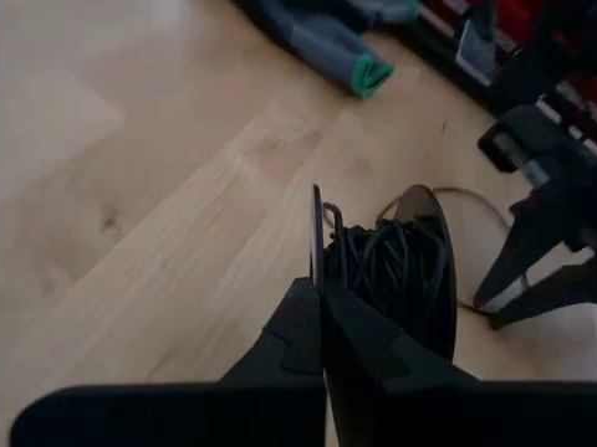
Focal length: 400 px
[INFO] camera-to-surface at 595,260 distance: 24.7 cm.
[INFO] distance camera to the surface at 183,352: 15.8 cm.
[INFO] distance between the surface at 18,149 and the surface at 49,301: 7.3 cm.
[INFO] depth to the surface at 255,273: 19.6 cm.
[INFO] distance camera to the surface at 427,119: 39.0 cm.
[INFO] the surface at 21,428-to-surface at 49,301 depth gap: 10.9 cm.
